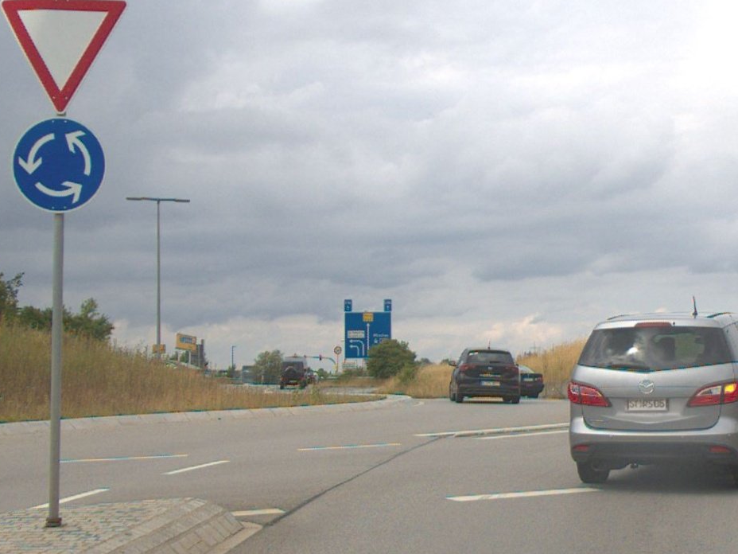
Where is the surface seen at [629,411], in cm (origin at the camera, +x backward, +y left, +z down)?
(-1125, -231, 115)

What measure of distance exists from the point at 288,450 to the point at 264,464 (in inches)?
73.2

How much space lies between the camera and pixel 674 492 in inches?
441

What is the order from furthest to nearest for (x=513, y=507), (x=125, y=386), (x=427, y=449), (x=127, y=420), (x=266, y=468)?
1. (x=125, y=386)
2. (x=127, y=420)
3. (x=427, y=449)
4. (x=266, y=468)
5. (x=513, y=507)

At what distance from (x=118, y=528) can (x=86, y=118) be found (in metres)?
2.55

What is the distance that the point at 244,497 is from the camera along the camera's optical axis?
11410 millimetres

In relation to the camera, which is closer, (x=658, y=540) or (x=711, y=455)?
(x=658, y=540)

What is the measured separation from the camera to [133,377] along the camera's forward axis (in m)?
32.4

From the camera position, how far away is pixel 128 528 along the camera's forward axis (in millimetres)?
8274

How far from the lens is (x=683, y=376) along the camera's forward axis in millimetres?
11022

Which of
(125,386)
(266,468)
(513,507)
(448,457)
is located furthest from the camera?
(125,386)

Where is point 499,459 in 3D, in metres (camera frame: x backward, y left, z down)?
(-14.82, -1.51, 2.02)

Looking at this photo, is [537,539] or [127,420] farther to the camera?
[127,420]

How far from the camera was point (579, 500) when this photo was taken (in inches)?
435

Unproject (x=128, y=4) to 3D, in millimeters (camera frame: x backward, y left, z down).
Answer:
(-8644, 1546, -1679)

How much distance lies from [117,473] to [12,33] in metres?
6.50

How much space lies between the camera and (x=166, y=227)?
8.67m

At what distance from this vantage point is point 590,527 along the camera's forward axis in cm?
941

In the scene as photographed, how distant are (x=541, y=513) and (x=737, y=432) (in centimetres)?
203

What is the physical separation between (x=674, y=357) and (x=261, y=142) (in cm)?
435

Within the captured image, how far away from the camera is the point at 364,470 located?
44.9ft

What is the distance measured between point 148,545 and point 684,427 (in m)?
5.04

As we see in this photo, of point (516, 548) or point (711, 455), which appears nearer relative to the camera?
point (516, 548)
